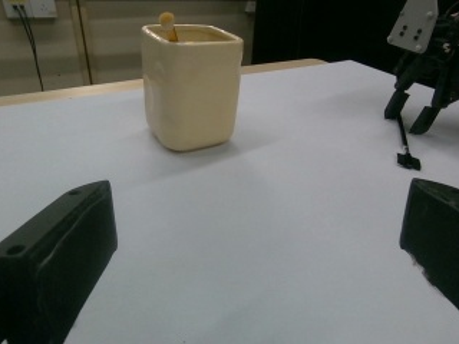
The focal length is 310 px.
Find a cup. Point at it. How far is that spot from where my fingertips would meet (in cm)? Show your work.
Where the fingertips would meet: pixel (255, 189), depth ≈ 11.2 cm
Cup: pixel (191, 89), depth ≈ 28.4 cm
Ahead = object depth − fingertip depth = 28.4 − 11.2 = 17.2 cm
Right of the fingertips ≈ -4.2 cm
Down from the fingertips ≈ -8.2 cm
Total distance = √(ahead² + right² + down²) = √(17.2² + (-4.2)² + (-8.2)²) = 19.5 cm
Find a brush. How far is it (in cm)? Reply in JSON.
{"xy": [408, 161], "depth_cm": 34.5}
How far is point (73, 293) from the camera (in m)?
0.07
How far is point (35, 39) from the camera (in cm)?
121.8
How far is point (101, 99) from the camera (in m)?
0.42
